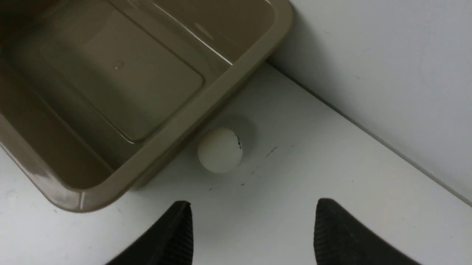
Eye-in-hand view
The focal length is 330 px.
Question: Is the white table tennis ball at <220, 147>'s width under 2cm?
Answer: nope

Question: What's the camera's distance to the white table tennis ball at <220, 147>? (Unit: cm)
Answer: 29.1cm.

